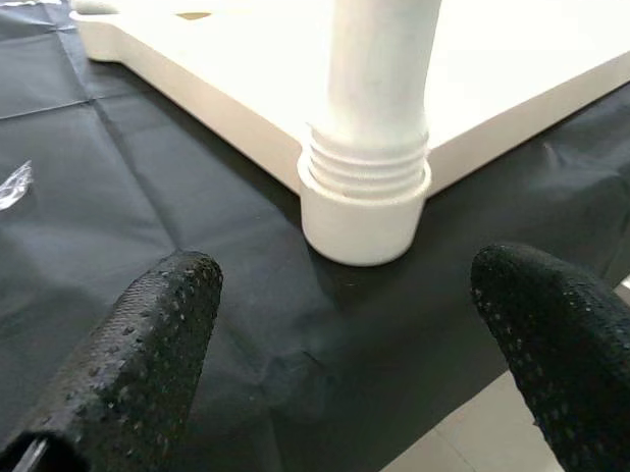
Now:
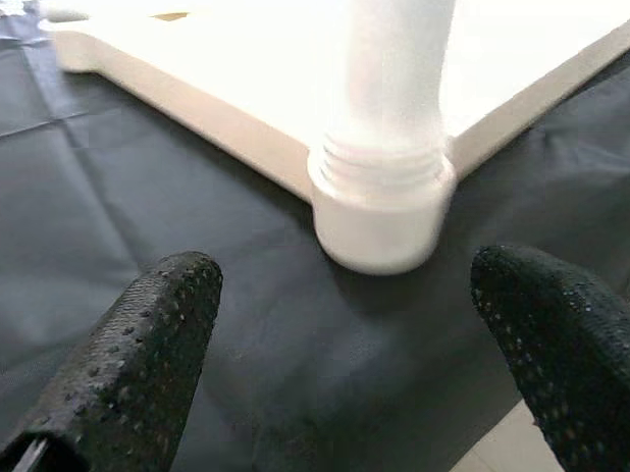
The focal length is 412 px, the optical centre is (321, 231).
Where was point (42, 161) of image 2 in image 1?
[78, 135]
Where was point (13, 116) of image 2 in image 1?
[51, 95]
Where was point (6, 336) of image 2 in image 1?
[53, 276]
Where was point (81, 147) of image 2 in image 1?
[113, 124]
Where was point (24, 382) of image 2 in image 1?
[69, 313]
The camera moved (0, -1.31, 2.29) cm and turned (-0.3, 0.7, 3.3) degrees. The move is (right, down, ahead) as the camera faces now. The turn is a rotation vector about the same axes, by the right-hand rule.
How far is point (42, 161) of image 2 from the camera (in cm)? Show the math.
In image 1: (78, 135)
Lens distortion: small
With the camera's turn undone = (78, 135) rotated by (0.3, -0.7, -3.3) degrees = (66, 146)
Disparity in x = 66 - 42 = 24 px
Pixels from centre = 66 - 321 = -255 px
Depth = (focal length * move right - pixels from centre * move ahead) / disparity = (412 * 0 - (-255) * 2.29) / 24 = (0 - (-583.95)) / 24 = 583.95 / 24 = 24.3 cm
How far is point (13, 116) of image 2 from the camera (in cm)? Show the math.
In image 1: (51, 95)
Lens distortion: small
With the camera's turn undone = (51, 95) rotated by (0.3, -0.7, -3.3) degrees = (36, 108)
Disparity in x = 36 - 13 = 23 px
Pixels from centre = 36 - 321 = -285 px
Depth = (focal length * move right - pixels from centre * move ahead) / disparity = (412 * 0 - (-285) * 2.29) / 23 = (0 - (-652.65)) / 23 = 652.65 / 23 = 28.4 cm
